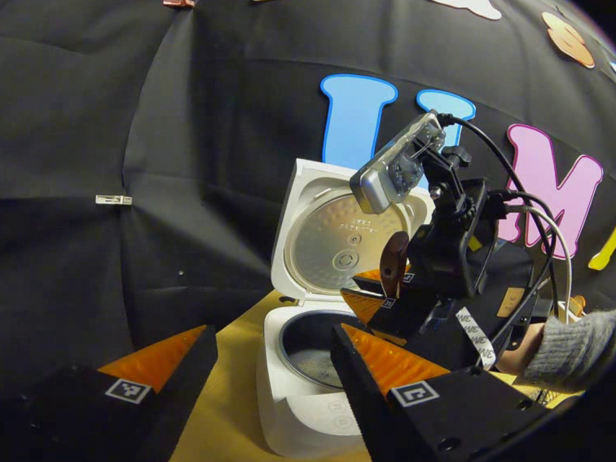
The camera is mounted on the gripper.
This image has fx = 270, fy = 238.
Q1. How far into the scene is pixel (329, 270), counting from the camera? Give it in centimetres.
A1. 42.1 cm

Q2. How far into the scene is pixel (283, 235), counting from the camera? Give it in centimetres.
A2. 35.4 cm

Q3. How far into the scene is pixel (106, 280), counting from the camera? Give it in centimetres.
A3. 52.8 cm

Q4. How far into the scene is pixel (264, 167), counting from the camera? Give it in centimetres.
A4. 60.3 cm

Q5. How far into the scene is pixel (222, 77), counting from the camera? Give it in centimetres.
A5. 53.1 cm

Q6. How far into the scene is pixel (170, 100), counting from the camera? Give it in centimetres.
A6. 53.4 cm

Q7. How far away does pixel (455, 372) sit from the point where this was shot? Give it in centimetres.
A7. 7.6 cm

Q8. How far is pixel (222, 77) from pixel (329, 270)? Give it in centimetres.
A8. 58.3 cm

